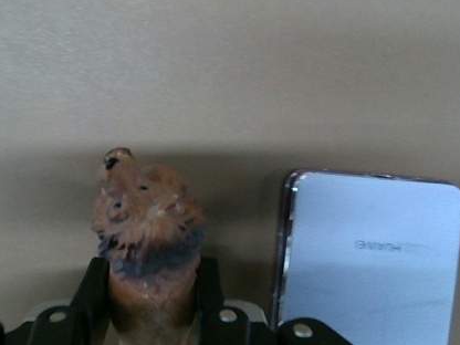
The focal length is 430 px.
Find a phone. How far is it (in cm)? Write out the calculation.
Position in the image: (368, 250)
Edge pixels: (276, 262), (454, 281)
Size in the image = sqrt((454 - 276)^2 + (281 - 262)^2) = 179 px
Physical size: about 7.9 cm
Depth = focal length * physical size / size in the image = 430 * 7.9 / 179 = 19.0 cm
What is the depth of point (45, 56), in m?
0.18
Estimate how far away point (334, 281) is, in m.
0.18
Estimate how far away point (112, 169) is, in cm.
13.0
